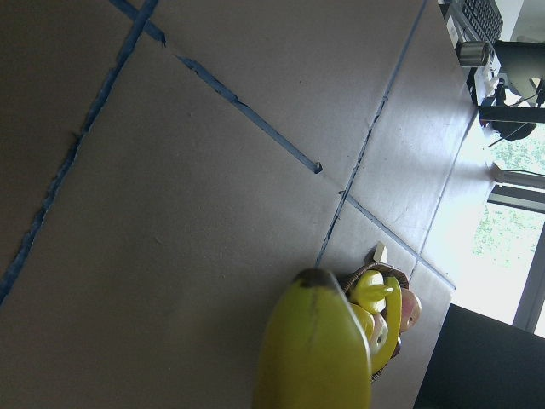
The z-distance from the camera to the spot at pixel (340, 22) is 20.3 in.
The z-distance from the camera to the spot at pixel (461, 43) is 36.0 in.
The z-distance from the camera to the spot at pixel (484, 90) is 48.7 in.
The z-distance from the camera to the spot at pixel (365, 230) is 27.4 in.
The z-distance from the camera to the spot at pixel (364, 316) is 23.6 in.
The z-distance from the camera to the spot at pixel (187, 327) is 17.2 in.
